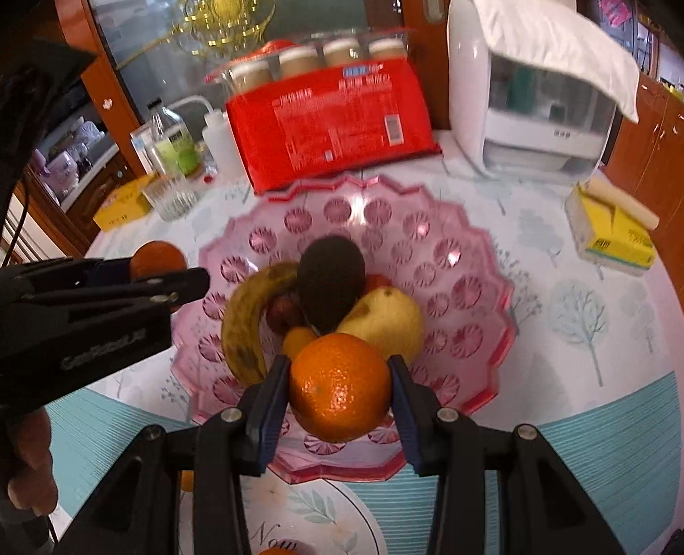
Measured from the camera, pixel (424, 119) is 35.6 cm away.
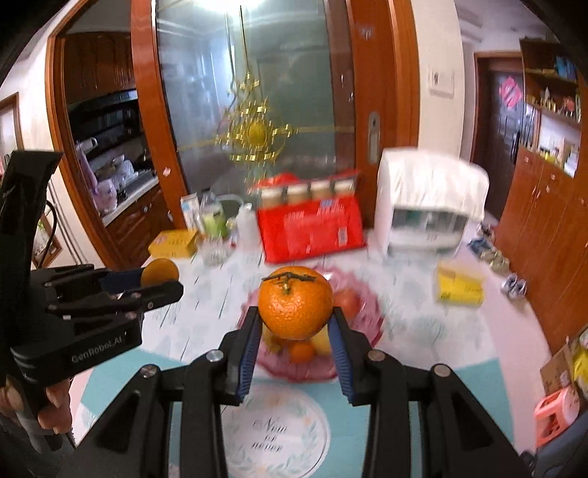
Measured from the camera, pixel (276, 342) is 38.0 cm away.
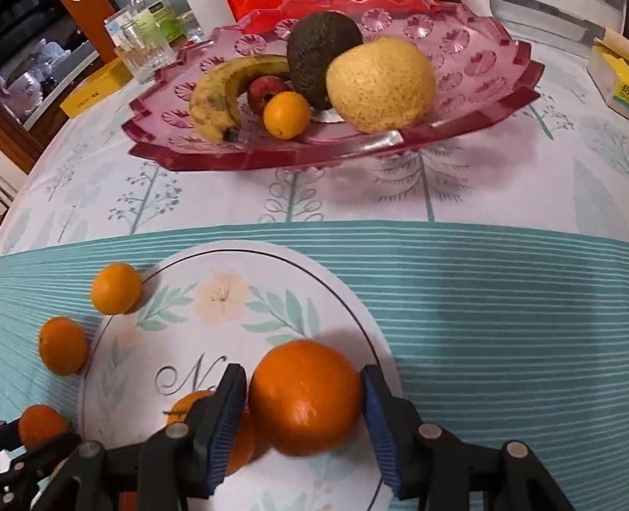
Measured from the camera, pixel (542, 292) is 12.6 cm away.
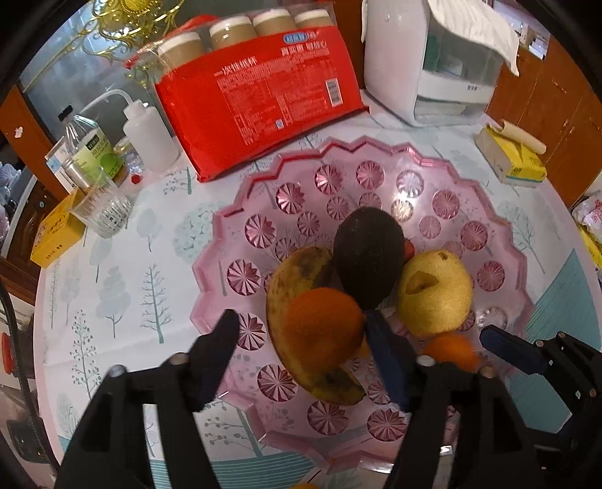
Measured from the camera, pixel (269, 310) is 15.6 cm away.
